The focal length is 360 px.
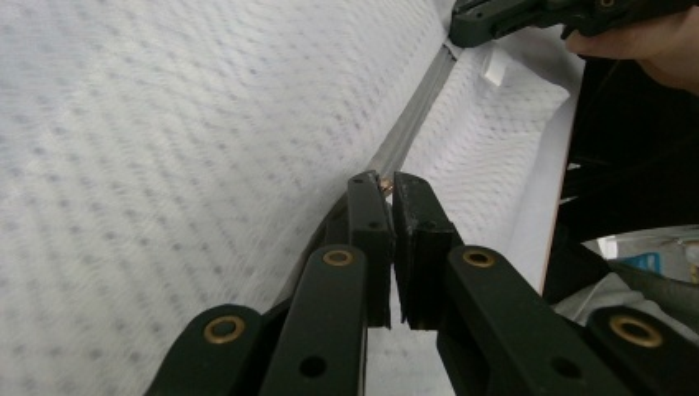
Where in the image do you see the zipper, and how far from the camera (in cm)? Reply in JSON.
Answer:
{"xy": [416, 116], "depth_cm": 17.0}

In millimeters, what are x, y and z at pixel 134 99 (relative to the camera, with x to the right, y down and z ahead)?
(-64, -29, 106)

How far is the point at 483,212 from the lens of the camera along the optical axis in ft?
0.55

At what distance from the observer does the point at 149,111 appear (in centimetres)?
10.8

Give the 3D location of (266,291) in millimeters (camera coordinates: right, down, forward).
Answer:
(-26, 30, 115)

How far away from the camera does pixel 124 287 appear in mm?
95

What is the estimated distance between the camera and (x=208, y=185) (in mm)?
112

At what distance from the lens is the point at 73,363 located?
0.281ft

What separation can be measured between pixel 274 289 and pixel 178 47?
0.279 ft

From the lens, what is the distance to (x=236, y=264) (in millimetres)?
111

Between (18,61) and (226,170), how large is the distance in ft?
0.19

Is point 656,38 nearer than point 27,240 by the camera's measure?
No

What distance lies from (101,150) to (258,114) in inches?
1.92

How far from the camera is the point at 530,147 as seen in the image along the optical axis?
0.20m

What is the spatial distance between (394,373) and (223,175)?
0.09 metres

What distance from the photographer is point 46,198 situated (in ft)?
0.29

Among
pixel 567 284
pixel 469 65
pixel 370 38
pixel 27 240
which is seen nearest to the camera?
pixel 27 240

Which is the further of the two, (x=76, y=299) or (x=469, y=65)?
(x=469, y=65)
